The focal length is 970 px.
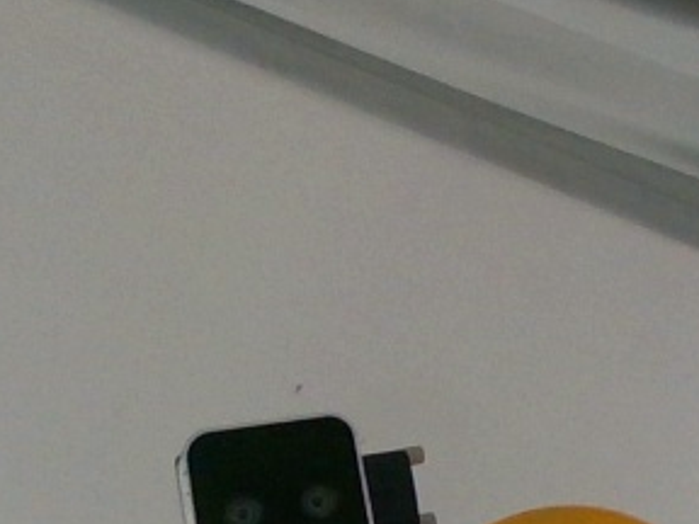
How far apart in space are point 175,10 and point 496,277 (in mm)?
347

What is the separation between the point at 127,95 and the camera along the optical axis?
2.786 feet

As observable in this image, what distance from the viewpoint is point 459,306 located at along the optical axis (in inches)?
32.44

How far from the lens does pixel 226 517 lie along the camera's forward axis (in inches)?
8.46

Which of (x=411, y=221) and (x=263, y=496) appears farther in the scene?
(x=411, y=221)

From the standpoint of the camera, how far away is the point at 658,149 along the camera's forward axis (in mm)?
826

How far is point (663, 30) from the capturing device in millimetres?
645

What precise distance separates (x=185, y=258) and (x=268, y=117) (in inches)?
5.38

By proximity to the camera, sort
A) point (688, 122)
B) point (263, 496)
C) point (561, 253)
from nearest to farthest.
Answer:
1. point (263, 496)
2. point (688, 122)
3. point (561, 253)

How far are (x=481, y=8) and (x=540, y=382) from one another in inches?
12.20

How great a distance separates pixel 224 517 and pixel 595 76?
603mm

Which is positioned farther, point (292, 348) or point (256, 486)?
point (292, 348)

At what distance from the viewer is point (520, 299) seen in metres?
0.823

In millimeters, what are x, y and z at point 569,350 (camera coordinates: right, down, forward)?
(189, 76, 816)

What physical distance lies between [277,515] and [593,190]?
2.178 ft

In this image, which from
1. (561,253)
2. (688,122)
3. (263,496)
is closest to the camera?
(263,496)

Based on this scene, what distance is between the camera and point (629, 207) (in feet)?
2.714

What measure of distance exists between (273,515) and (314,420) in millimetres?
24

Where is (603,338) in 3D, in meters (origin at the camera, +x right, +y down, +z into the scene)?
(0.219, 0.065, 0.816)

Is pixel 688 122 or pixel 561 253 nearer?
pixel 688 122

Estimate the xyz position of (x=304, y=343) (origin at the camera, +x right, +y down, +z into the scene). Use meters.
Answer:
(-0.037, 0.070, 0.825)

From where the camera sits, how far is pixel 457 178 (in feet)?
2.738

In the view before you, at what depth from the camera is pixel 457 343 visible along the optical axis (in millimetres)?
821
